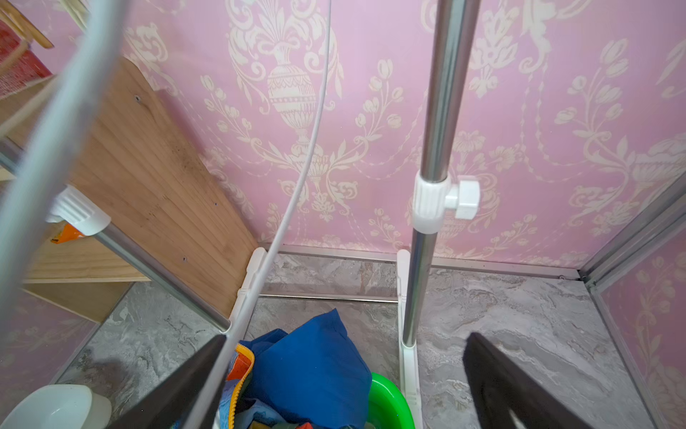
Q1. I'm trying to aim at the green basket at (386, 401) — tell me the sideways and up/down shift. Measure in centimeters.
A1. right: 6.3 cm / down: 31.2 cm

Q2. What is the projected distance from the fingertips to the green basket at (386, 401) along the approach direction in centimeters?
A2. ~14.1 cm

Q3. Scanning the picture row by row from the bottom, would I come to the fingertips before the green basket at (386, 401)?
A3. no

